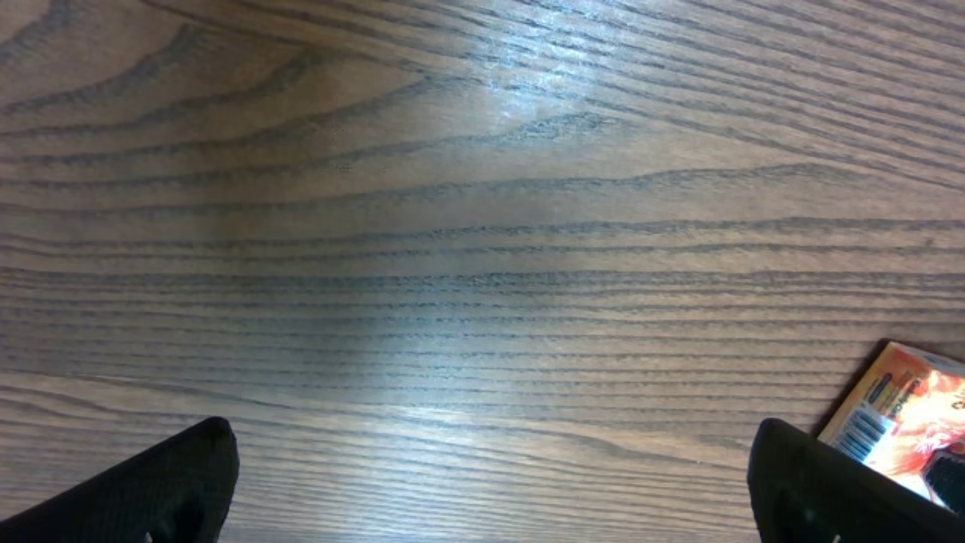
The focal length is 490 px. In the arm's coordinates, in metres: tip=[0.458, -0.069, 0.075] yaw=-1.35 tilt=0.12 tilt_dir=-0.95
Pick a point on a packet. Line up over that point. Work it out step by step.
Packet: pixel (896, 423)
Going straight down, the gripper lands at: (455, 278)
Offset right in the picture ~ 0.173 m
Offset up in the picture ~ -0.060 m
Picture right, in the arm's axes = (cos(yaw), sin(yaw)) = (cos(-1.35), sin(-1.35)) = (0.219, -0.976)
Picture up, in the arm's axes = (-sin(yaw), cos(yaw)) = (0.976, 0.219)
Move = offset right * picture right + offset up * picture up = 0.173 * (0.219, -0.976) + (-0.060) * (0.976, 0.219) = (-0.021, -0.182) m
Goal = tip + move = (0.458, -0.069) + (-0.021, -0.182) = (0.437, -0.251) m
Length of the move = sqrt((-0.021)**2 + (-0.182)**2) = 0.183 m
Lined up before the move (within 0.02 m)? 0.183 >= 0.02, so no
